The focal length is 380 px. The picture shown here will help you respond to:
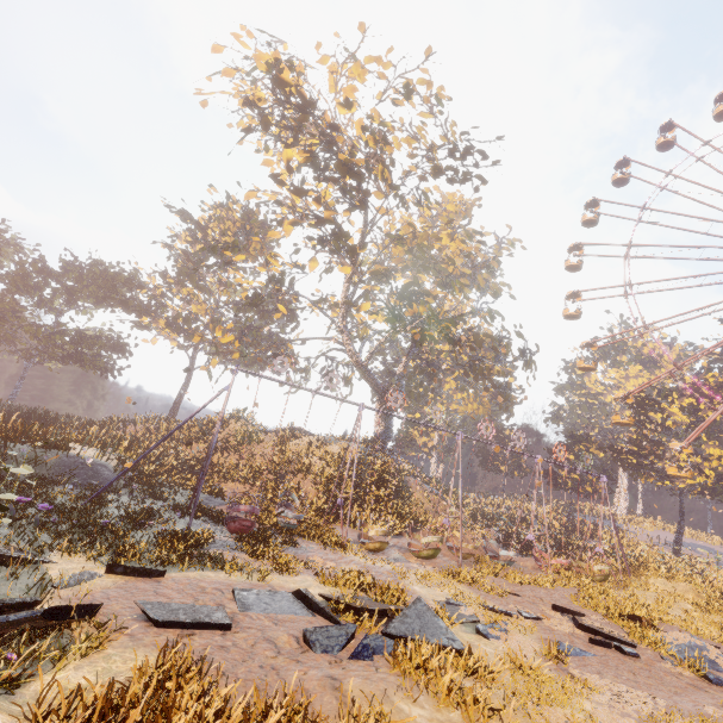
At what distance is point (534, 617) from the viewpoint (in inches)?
469

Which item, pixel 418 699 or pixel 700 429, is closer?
pixel 418 699

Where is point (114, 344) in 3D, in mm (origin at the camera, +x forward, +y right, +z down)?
(45151, -28965, -1927)

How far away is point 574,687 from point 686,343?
8590cm

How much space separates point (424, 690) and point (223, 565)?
6330 millimetres

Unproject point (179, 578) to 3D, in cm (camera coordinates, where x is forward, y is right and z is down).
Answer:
(890, -424, 505)

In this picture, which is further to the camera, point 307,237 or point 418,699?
point 307,237

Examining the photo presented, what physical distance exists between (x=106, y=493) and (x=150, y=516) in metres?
3.98

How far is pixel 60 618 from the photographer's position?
569 centimetres

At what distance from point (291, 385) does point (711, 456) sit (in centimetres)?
4112

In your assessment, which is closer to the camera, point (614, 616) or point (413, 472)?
point (614, 616)

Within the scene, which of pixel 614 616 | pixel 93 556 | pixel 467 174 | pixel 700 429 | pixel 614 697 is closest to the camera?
pixel 614 697

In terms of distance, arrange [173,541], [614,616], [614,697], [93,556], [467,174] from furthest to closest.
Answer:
[467,174], [614,616], [173,541], [93,556], [614,697]

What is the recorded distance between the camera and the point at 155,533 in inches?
471

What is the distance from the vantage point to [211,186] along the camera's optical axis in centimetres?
4814

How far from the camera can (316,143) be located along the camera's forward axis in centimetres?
2360

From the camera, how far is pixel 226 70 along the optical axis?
19.4 meters

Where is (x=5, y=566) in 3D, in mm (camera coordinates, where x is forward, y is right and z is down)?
(7555, -6989, 4028)

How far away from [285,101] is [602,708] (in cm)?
2595

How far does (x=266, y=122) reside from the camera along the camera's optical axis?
2145 centimetres

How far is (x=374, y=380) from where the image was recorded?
3136 centimetres

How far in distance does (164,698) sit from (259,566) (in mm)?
5880

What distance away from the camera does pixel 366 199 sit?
25398mm
